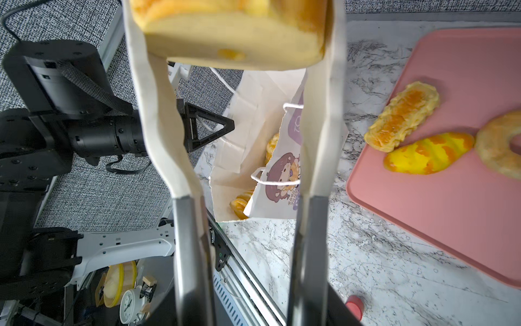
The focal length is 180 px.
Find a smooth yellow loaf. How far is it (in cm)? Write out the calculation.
Location: (234, 34)
Edges: (145, 35), (324, 35)
Size in pixels = 324 - 145 = 179 px
True size ≈ 6.5 cm
Distance = focal length × true size / size in pixels = 180 × 6.5 / 179 = 6.5 cm
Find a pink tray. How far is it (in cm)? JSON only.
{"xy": [458, 206], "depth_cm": 30.9}
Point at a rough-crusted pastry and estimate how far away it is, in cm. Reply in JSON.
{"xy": [415, 103], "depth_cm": 34.5}
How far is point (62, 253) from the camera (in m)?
0.334
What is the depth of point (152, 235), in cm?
45.1
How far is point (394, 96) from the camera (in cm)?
40.5
